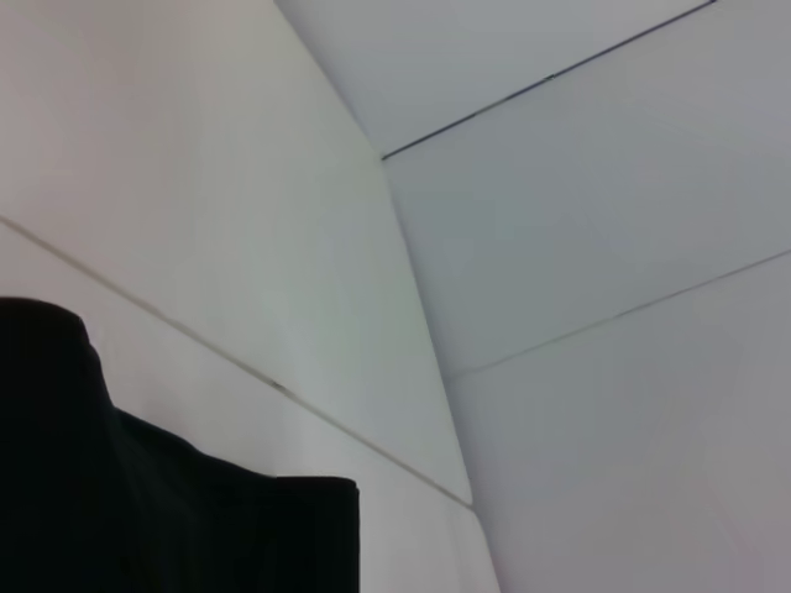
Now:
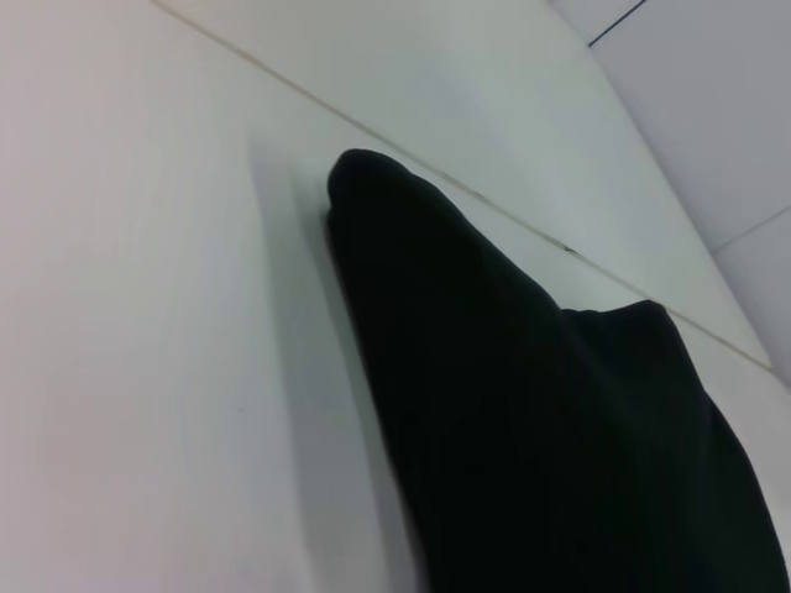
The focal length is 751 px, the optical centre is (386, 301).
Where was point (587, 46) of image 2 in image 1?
[380, 158]
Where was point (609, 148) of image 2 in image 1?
[368, 270]
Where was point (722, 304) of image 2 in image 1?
[438, 437]
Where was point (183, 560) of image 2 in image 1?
out of view
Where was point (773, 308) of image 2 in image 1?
[485, 444]
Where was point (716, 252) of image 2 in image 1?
[449, 381]
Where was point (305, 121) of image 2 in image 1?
out of view
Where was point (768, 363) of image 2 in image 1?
[468, 499]
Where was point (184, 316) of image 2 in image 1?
out of view
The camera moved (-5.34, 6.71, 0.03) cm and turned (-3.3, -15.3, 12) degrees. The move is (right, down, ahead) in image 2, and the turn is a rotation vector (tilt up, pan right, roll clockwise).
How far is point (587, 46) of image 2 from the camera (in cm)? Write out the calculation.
Match in image 1: (380, 158)
Lens distortion: small
Without the rotation = (380, 158) rotated by (3.3, 15.3, -12) degrees = (549, 91)
Parallax in y = 91 − 46 = 45 px
Pixels from centre = 91 − 301 = -210 px
Depth = (focal length × move down − pixels from centre × move ahead) ÷ parallax = (751 × 6.71 − (-210) × 0.03) ÷ 45 = (5039.21 − (-6.3)) ÷ 45 = 5045.51 ÷ 45 = 112.1 cm
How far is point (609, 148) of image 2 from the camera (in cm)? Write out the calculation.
Match in image 1: (368, 270)
Lens distortion: small
Without the rotation = (368, 270) rotated by (3.3, 15.3, -12) degrees = (560, 208)
Parallax in y = 208 − 148 = 60 px
Pixels from centre = 208 − 301 = -93 px
Depth = (focal length × move down − pixels from centre × move ahead) ÷ parallax = (751 × 6.71 − (-93) × 0.03) ÷ 60 = (5039.21 − (-2.79)) ÷ 60 = 5042 ÷ 60 = 84.0 cm
